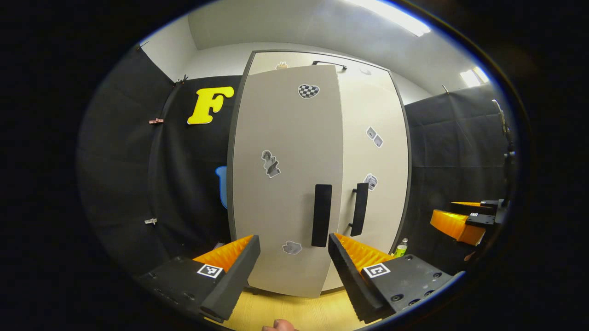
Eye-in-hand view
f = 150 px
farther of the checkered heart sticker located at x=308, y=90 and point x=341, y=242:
The checkered heart sticker located at x=308, y=90
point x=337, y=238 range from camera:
126mm
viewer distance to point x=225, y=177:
828mm
